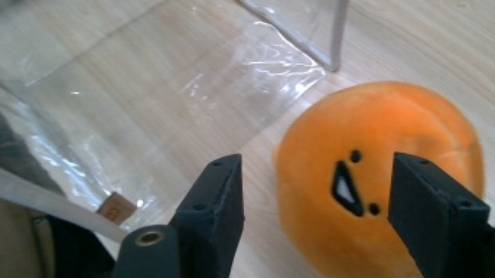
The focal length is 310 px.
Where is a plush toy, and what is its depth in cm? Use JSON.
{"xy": [380, 118], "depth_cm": 15.3}
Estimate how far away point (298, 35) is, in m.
0.325
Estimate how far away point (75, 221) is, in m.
0.182
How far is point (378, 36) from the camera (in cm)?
32.4
